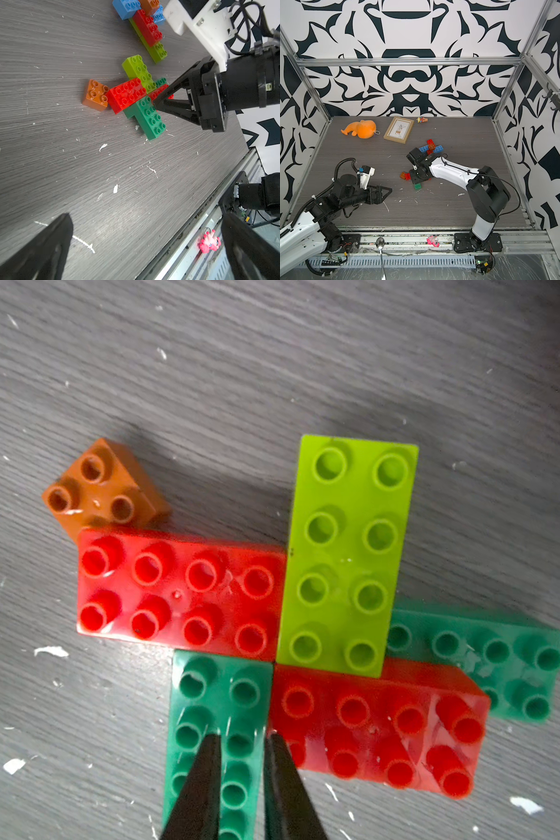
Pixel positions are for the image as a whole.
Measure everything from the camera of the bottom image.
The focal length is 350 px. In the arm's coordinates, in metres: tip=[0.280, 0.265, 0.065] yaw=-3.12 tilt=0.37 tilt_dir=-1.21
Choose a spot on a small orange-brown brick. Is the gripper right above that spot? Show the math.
Small orange-brown brick: at (103, 486)
Going straight down, the gripper lands at: (254, 730)
Error right in the picture ≈ -0.057 m
Error up in the picture ≈ 0.069 m
Picture right, in the arm's axes = (cos(yaw), sin(yaw)) = (cos(-3.12), sin(-3.12)) = (-1.000, -0.022)
Picture up, in the arm's axes = (-sin(yaw), cos(yaw)) = (0.022, -1.000)
Move = error right * picture right + error up * picture up = -0.057 * (-1.000, -0.022) + 0.069 * (0.022, -1.000) = (0.059, -0.068) m
Goal = tip + move = (0.280, 0.265) + (0.059, -0.068) = (0.339, 0.197) m
Length of the move = sqrt(0.059^2 + (-0.068)^2) = 0.090 m
Lined up (within 0.02 m)? 0.090 >= 0.02, so no
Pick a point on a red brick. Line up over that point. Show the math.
Red brick: at (179, 594)
Going straight down, the gripper lands at: (254, 730)
Error right in the picture ≈ -0.024 m
Error up in the picture ≈ 0.038 m
Picture right, in the arm's axes = (cos(yaw), sin(yaw)) = (cos(-3.12), sin(-3.12)) = (-1.000, -0.022)
Picture up, in the arm's axes = (-sin(yaw), cos(yaw)) = (0.022, -1.000)
Move = error right * picture right + error up * picture up = -0.024 * (-1.000, -0.022) + 0.038 * (0.022, -1.000) = (0.025, -0.037) m
Goal = tip + move = (0.280, 0.265) + (0.025, -0.037) = (0.305, 0.228) m
Length of the move = sqrt(0.025^2 + (-0.037)^2) = 0.045 m
Lined up already (within 0.02 m)? 0.045 >= 0.02, so no
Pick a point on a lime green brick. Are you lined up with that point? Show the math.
Lime green brick: at (348, 557)
Going straight down, the gripper lands at: (254, 730)
Error right in the picture ≈ 0.026 m
Error up in the picture ≈ 0.049 m
Picture right, in the arm's axes = (cos(yaw), sin(yaw)) = (cos(-3.12), sin(-3.12)) = (-1.000, -0.022)
Picture up, in the arm's axes = (-sin(yaw), cos(yaw)) = (0.022, -1.000)
Move = error right * picture right + error up * picture up = 0.026 * (-1.000, -0.022) + 0.049 * (0.022, -1.000) = (-0.025, -0.050) m
Goal = tip + move = (0.280, 0.265) + (-0.025, -0.050) = (0.255, 0.215) m
Length of the move = sqrt((-0.025)^2 + (-0.050)^2) = 0.056 m
Lined up (within 0.02 m)? 0.056 >= 0.02, so no
